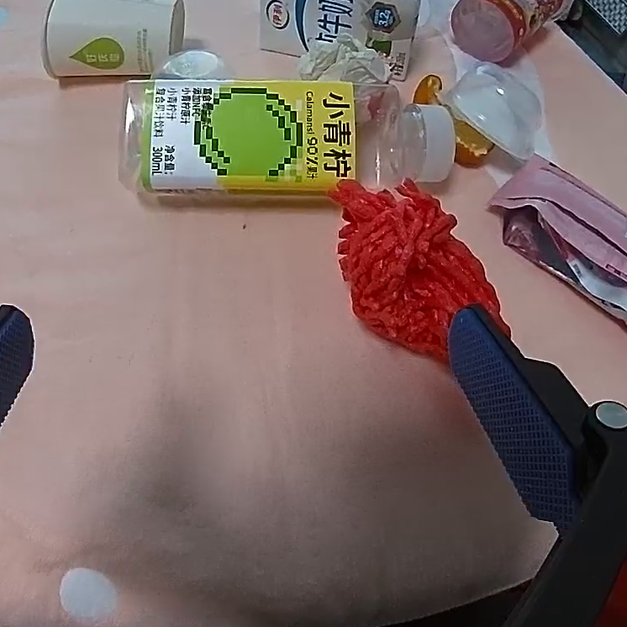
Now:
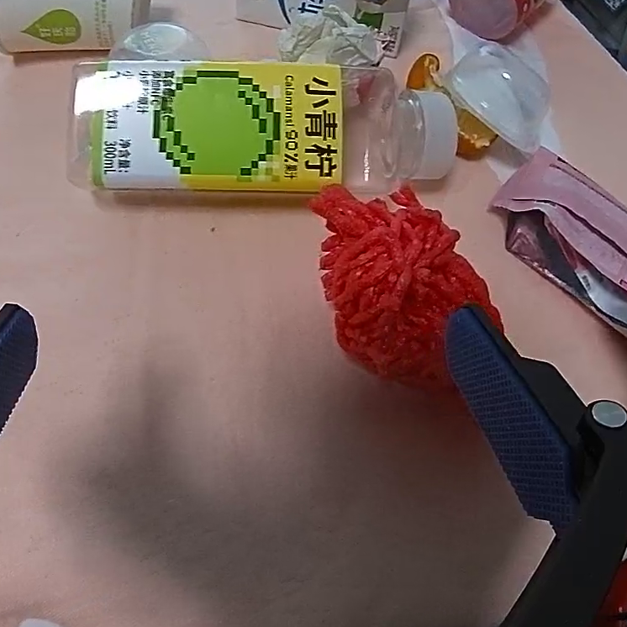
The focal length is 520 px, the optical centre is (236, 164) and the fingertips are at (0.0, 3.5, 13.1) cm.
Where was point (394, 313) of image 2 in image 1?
[401, 279]
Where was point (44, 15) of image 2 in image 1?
[91, 43]
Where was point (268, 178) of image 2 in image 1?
[292, 178]
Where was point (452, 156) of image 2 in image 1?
[451, 161]
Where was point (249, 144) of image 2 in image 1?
[276, 149]
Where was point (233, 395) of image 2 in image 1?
[261, 366]
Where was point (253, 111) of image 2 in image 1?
[279, 122]
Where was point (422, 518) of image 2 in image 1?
[432, 471]
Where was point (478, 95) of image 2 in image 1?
[476, 109]
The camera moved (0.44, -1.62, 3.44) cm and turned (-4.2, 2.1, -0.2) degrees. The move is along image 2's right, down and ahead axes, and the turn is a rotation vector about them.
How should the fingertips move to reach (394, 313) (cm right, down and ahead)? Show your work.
Match in image 1: (401, 279)
Lens distortion: large, but it mostly cancels out here
With the camera's turn undone = (401, 279) rotated by (4.2, -2.1, 0.2) degrees = (378, 239)
Disparity in y = 239 - 313 = -74 px
Pixels from centre = 239 - 164 = 75 px
Depth = (focal length * move down - pixels from centre * move ahead) / disparity = (520 * (-1.62) - 75 * 3.44) / (-74) = (-842.4 - 258) / (-74) = -1100.4 / (-74) = 14.9 cm
Right of the camera: about 4.8 cm
Down from the camera: about 4.6 cm
From the fingertips = (right, down, depth) - fingertips = (4.8, 4.6, 14.9) - (0.0, 3.5, 13.1) = (4.8, 1.1, 1.8) cm
Would the fingertips close on that exact spot? maybe
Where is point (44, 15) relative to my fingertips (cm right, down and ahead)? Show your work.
Match in image 1: (91, 43)
Lens distortion: too large to triangulate
Depth: about 26.7 cm
Right of the camera: about -10.7 cm
Down from the camera: about -8.3 cm
From the fingertips = (right, down, depth) - fingertips = (-10.7, -8.3, 26.7) - (0.0, 3.5, 13.1) = (-10.7, -11.8, 13.6) cm
Would the fingertips close on that exact spot? no
